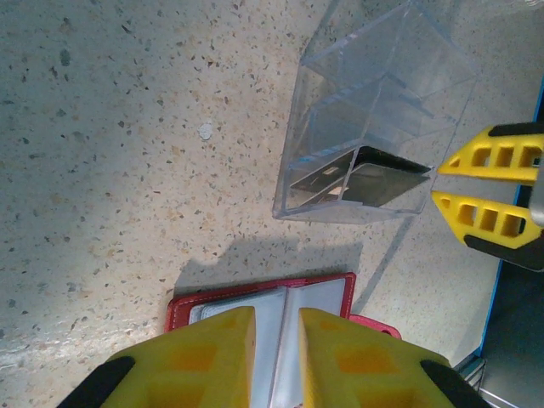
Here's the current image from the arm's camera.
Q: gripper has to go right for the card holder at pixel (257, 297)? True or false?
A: False.
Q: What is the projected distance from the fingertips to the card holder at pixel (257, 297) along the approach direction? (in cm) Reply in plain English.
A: Only counting the approach direction, the card holder at pixel (257, 297) is forward of the fingertip plane by 7.9 cm.
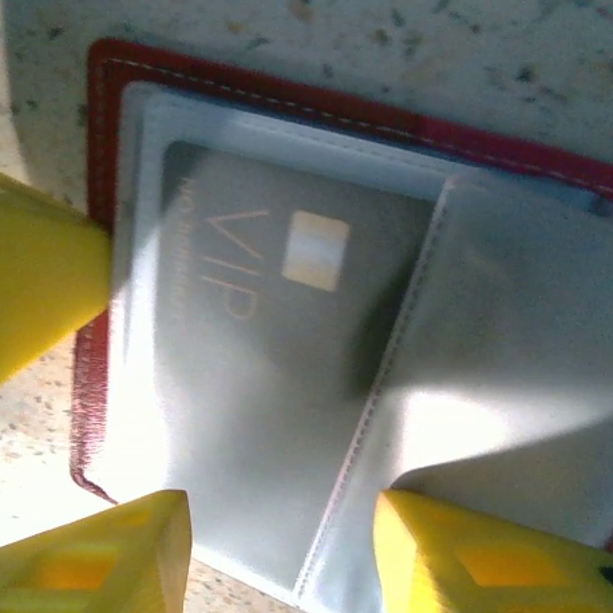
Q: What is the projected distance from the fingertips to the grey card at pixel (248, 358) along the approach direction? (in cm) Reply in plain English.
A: Only counting the approach direction, the grey card at pixel (248, 358) is forward of the fingertip plane by 1.0 cm.
